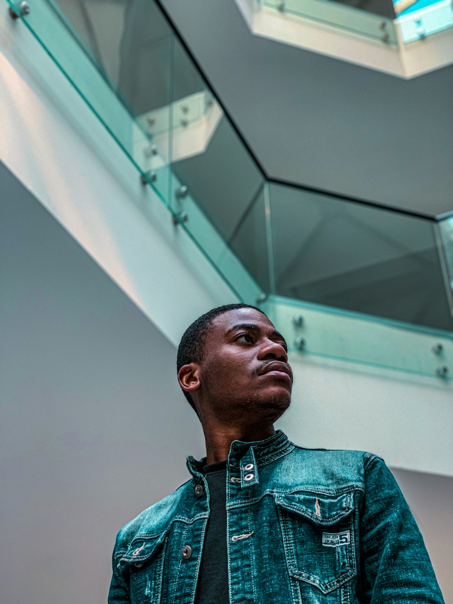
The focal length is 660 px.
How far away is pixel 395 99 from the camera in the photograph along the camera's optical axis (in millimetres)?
6012

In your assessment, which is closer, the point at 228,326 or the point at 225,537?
the point at 225,537

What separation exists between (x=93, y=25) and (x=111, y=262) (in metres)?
1.12

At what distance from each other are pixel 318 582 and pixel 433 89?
5.58 m

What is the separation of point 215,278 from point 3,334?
3.65 ft

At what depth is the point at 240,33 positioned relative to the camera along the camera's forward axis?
553 cm

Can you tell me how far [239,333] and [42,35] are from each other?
149cm

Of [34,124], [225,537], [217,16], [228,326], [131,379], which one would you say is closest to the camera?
[225,537]

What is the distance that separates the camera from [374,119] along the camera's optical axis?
6.20 meters

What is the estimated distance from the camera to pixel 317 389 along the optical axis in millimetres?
3475

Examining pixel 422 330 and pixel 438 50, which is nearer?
pixel 422 330

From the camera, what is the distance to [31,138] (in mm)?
2244

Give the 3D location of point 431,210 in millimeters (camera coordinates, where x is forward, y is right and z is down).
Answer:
(6992, 2187, -981)

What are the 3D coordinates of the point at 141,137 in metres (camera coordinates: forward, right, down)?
(2.85, -0.37, -0.71)

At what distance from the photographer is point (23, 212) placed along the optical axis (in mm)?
2191

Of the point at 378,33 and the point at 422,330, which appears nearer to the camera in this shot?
the point at 422,330

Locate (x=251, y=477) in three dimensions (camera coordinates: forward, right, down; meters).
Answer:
(1.34, 0.05, 0.36)

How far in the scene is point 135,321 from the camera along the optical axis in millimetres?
2576

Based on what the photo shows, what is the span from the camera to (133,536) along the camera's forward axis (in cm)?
149

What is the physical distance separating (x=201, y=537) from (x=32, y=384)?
1.51 metres

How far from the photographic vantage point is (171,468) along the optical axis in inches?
122

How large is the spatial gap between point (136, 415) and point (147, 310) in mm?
547

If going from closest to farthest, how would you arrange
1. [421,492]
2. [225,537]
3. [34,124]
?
[225,537] < [34,124] < [421,492]
